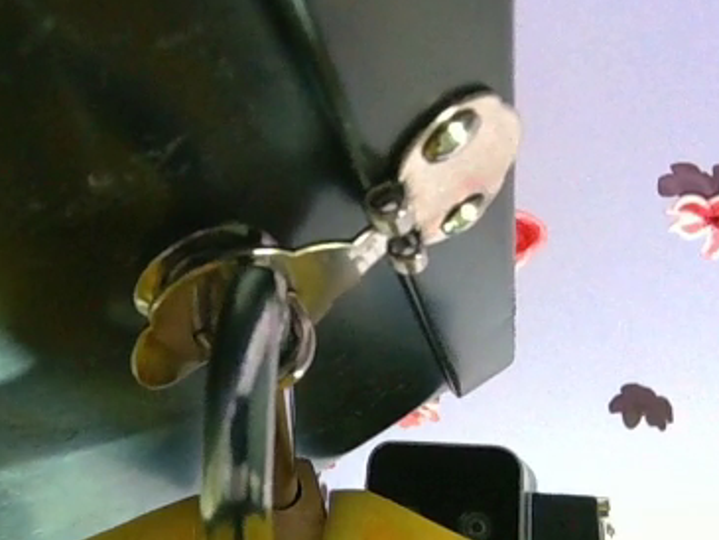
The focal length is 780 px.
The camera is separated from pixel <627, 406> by 597 millimetres.
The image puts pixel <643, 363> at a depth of 598 millimetres.
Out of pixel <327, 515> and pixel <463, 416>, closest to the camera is pixel <327, 515>.
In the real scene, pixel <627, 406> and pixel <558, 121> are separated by 222 millimetres, point to point.
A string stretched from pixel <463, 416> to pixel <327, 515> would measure 543 millimetres.
